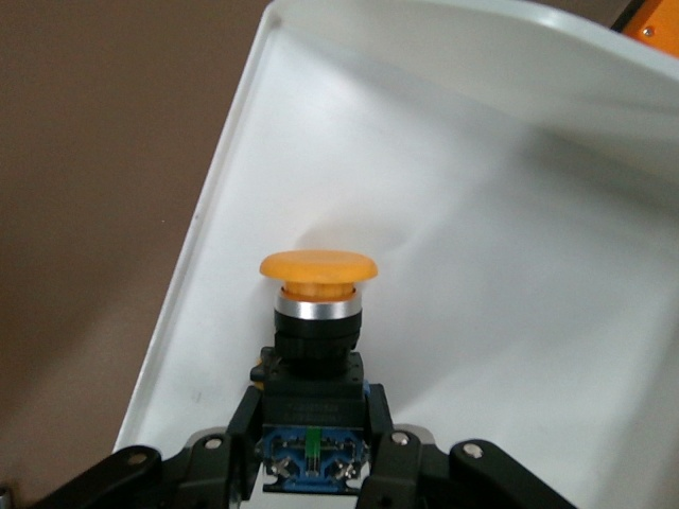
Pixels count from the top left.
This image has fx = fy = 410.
**Question:** Could you estimate how far the button at [317, 267] is from the camera? No need to be exact.
**Answer:** 0.16 meters.

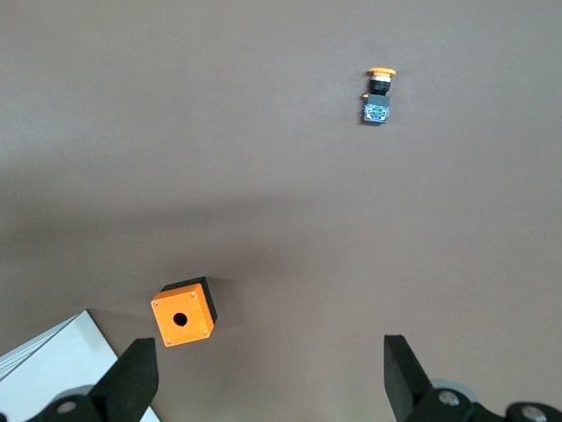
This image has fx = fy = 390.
**Question:** Could you estimate how far the button at [377, 95] is from the camera? No need to be exact.
**Answer:** 0.55 meters.

